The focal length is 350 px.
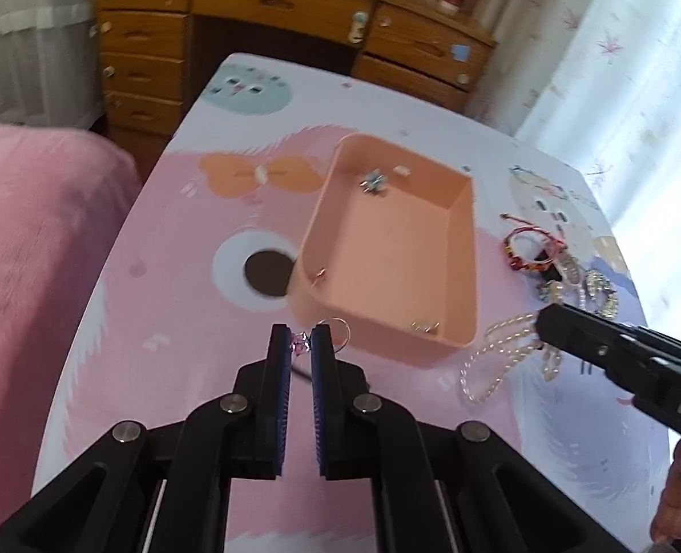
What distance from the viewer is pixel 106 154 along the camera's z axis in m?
0.463

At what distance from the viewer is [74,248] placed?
39.8cm

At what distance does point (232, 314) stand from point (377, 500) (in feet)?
0.618

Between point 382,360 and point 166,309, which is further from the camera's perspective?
point 382,360

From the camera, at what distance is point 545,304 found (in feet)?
1.070

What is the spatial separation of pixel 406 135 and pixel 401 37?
0.574 meters

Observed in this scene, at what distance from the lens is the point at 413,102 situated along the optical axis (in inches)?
18.49

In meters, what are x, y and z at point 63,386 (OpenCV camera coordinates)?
(-0.170, 0.076, 0.162)

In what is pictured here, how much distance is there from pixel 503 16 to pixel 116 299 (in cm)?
110.1

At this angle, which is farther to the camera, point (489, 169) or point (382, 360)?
point (489, 169)

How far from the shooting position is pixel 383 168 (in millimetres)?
322

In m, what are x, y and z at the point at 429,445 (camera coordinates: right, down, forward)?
(0.022, 0.040, 0.074)

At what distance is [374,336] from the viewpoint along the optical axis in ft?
0.727

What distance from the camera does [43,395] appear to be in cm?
32.4

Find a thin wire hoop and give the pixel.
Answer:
(341, 335)

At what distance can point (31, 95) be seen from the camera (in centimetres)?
75.7

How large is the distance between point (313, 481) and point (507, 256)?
286mm

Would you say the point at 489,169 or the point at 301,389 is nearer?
the point at 301,389
